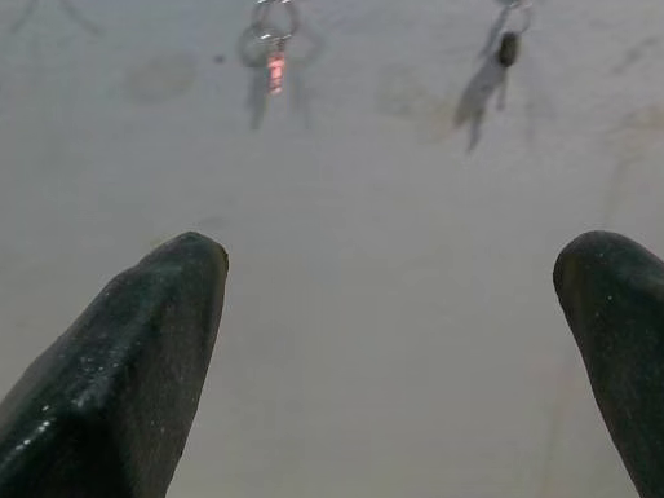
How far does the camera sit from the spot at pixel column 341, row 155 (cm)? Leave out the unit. 58.1
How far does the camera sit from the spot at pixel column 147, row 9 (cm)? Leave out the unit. 51.1
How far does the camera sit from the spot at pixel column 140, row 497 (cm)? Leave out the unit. 6.9
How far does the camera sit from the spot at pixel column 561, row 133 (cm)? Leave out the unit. 56.7
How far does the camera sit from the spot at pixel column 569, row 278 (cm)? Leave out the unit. 9.7
